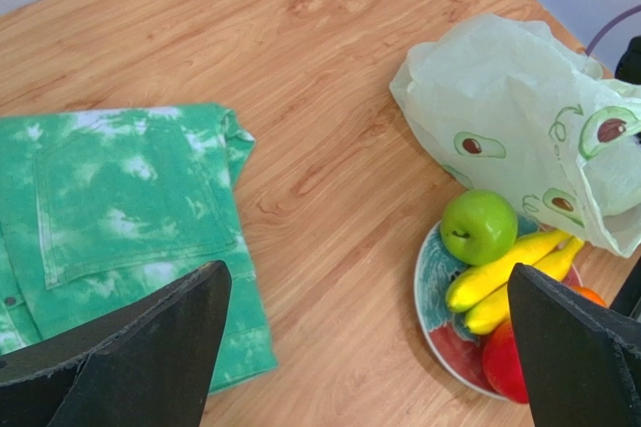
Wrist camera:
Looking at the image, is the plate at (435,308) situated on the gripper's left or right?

right

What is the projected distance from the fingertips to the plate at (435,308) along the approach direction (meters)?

0.187 m

